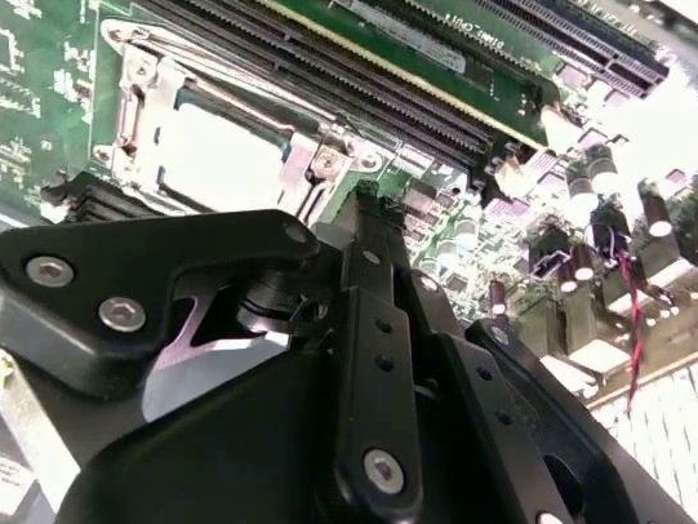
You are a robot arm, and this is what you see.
What's the front-to-back distance from point 156,112 to point 83,186, relative to the camera?
(1) 2.4 centimeters
(2) 3.6 centimeters
-> 2
How far off is point 616,387 from whoever took this picture?
(1) 18.9 centimeters
(2) 33.0 centimeters
-> 1
How far is point 57,106 beyond point 449,61 as seen from the camera?
(1) 6.0 centimeters
(2) 4.3 centimeters
-> 1
